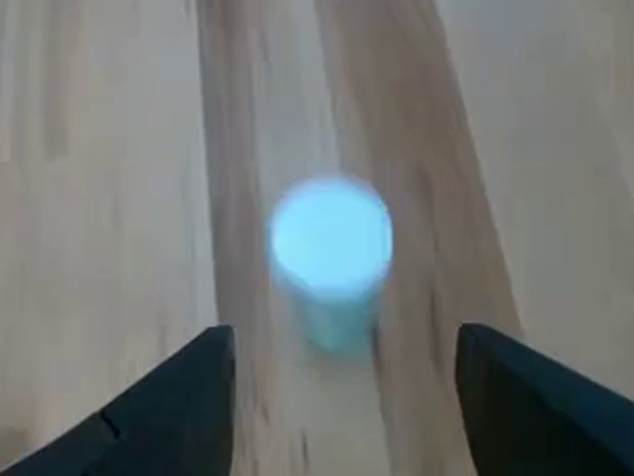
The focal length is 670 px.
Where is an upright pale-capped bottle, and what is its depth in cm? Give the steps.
Location: (334, 257)
Opposite edges: (274, 266), (390, 266)
Span in the image = 390 − 274 = 116 px
Actual span ≈ 2.4 cm
Depth = focal length × actual span / span in the image = 670 × 2.4 / 116 = 13.9 cm
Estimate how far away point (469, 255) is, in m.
0.204
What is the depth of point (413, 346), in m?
0.194
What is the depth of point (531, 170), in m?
0.214
